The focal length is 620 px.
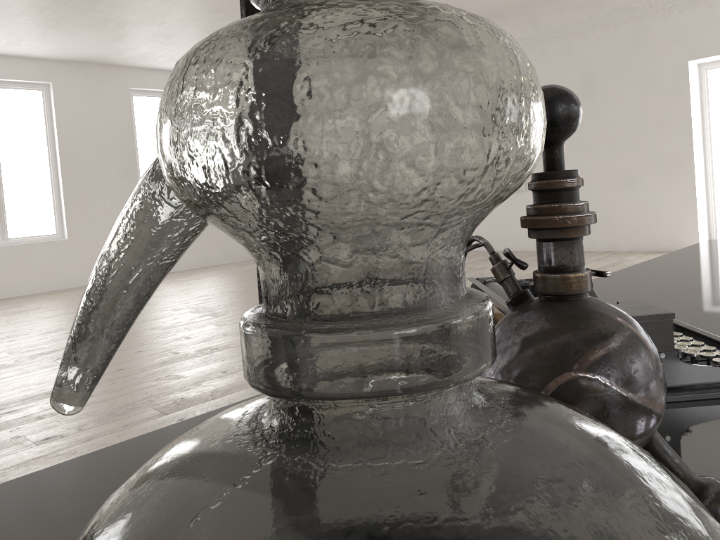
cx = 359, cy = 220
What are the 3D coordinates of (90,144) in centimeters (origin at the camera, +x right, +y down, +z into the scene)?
(-467, -131, 1077)

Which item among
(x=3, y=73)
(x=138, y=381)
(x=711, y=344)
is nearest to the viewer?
(x=711, y=344)

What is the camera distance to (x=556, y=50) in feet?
31.9

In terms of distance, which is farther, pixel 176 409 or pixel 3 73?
pixel 3 73

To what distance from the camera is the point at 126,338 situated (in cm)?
576

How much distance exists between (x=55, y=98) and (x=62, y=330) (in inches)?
213

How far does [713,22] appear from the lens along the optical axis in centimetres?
816

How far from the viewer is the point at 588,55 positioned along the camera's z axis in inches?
369

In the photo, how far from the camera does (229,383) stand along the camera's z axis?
401 cm

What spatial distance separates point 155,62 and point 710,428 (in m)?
11.7

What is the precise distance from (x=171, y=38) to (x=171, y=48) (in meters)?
0.61

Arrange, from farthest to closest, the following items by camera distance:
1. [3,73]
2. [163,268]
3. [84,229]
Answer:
[84,229], [3,73], [163,268]

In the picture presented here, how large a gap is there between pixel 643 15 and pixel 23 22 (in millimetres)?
8498

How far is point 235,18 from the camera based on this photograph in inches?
350

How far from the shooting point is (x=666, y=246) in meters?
8.82

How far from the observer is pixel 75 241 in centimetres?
1054

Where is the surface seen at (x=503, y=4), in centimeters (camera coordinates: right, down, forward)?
(214, -323, 930)

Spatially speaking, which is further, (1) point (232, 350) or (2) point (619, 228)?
(2) point (619, 228)

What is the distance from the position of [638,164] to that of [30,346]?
8025mm

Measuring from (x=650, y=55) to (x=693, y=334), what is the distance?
9054mm

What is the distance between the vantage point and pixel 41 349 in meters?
5.60

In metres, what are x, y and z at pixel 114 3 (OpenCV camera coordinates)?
(-3.10, -2.74, 7.84)

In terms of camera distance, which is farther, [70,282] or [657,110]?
[70,282]
